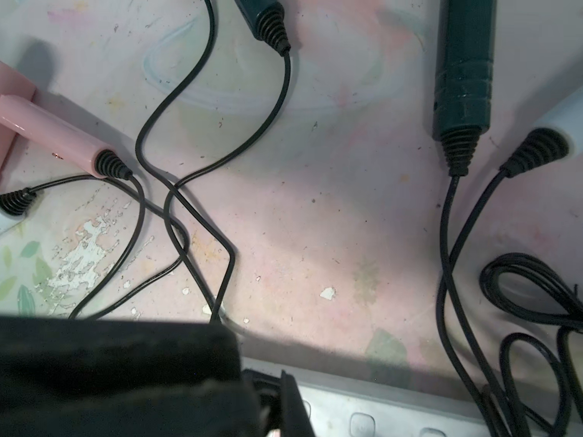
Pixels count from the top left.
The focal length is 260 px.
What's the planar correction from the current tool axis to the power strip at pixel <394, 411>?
Right: 0.087 meters, then down: 0.081 meters.

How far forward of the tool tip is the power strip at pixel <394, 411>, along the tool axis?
0.041 meters.

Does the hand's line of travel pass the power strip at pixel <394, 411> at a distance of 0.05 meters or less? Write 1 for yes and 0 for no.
0

